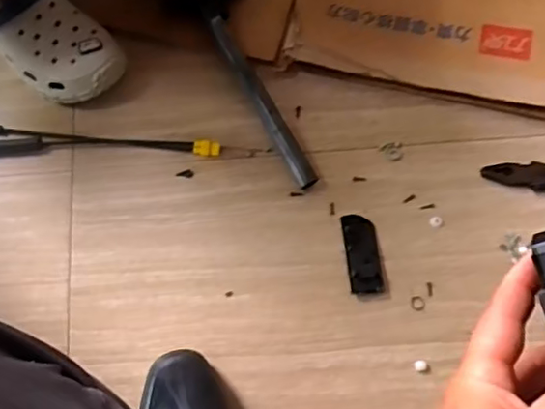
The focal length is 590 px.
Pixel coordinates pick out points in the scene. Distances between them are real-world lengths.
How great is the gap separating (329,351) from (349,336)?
3.0 cm

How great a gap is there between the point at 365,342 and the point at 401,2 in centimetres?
46.2

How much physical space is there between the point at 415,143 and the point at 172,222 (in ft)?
1.08

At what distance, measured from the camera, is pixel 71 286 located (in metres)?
0.72

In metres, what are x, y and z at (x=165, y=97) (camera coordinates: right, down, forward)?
(-0.146, -0.147, 0.795)

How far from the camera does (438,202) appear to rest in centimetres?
76.1

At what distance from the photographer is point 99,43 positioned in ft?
2.48

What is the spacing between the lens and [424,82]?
2.599 feet

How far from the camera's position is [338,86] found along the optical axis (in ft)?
2.62

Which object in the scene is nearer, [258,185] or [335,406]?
[335,406]

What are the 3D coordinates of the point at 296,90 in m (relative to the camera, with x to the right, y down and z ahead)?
(0.031, -0.154, 0.799)

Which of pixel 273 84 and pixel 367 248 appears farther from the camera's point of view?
pixel 273 84

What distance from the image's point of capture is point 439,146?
78.1cm

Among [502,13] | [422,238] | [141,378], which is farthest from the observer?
[502,13]

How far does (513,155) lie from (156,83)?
1.552 feet

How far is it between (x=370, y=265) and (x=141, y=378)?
11.68 inches

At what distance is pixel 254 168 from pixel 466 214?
267 mm

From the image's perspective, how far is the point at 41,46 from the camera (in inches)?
29.68

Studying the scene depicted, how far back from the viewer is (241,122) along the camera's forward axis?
781mm

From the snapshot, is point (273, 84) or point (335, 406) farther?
point (273, 84)

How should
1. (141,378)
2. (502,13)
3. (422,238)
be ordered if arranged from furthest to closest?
(502,13) → (422,238) → (141,378)

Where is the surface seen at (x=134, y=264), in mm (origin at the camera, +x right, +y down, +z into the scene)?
(-173, 75, 732)

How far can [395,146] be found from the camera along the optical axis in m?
0.78
